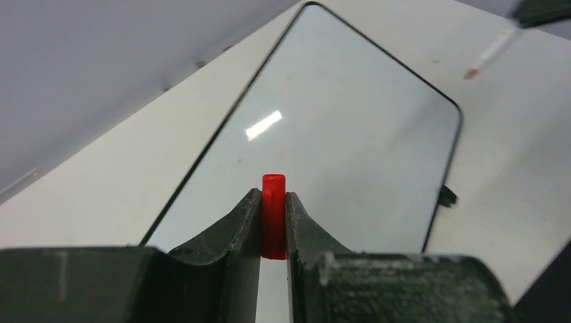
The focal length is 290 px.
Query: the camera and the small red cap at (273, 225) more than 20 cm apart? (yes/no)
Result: no
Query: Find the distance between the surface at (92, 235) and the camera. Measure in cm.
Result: 50.7 cm
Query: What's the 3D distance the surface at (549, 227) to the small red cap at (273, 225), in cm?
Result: 43.4 cm
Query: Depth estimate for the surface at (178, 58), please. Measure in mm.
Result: 685 mm
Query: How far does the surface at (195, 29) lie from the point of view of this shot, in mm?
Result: 666 mm
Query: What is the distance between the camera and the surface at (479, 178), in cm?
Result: 42.7 cm
